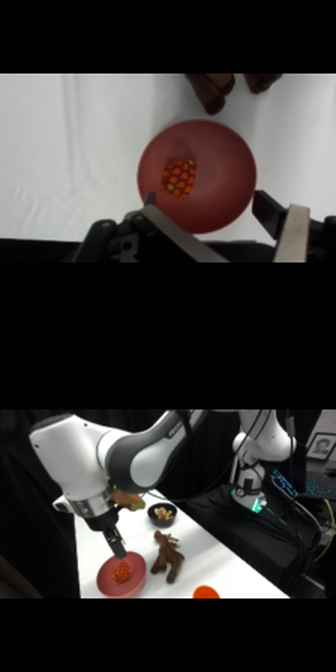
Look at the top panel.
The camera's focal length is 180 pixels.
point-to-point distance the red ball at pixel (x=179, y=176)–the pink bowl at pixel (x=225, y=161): 8.2 centimetres
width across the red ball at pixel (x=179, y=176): 5.2 centimetres
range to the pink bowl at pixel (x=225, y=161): 30.2 centimetres
